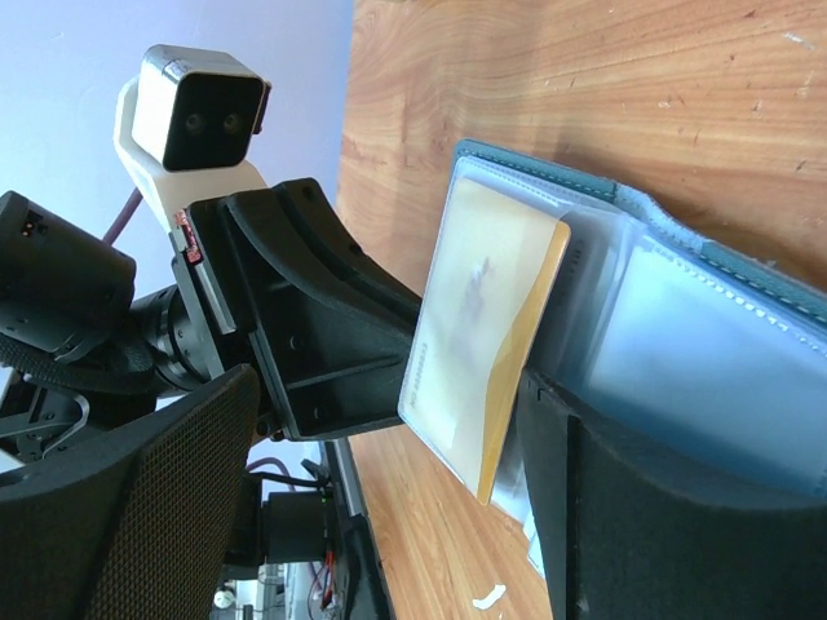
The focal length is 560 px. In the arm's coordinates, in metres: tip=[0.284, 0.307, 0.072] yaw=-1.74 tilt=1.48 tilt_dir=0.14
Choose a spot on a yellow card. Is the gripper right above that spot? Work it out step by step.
Yellow card: at (486, 323)
Where the gripper would land: (475, 386)
Offset right in the picture ~ 0.011 m
Offset up in the picture ~ 0.015 m
Picture right, in the arm's axes = (cos(yaw), sin(yaw)) = (cos(-1.74), sin(-1.74)) = (-0.168, -0.986)
Picture up, in the arm's axes = (-sin(yaw), cos(yaw)) = (0.986, -0.168)
Move = offset right * picture right + offset up * picture up = 0.011 * (-0.168, -0.986) + 0.015 * (0.986, -0.168) = (0.013, -0.013) m
New position = tip + move = (0.284, 0.307) + (0.013, -0.013) = (0.297, 0.294) m
Distance to move = sqrt(0.013**2 + (-0.013)**2) = 0.018 m
Lined up (within 0.02 m)? 0.018 < 0.02, so yes
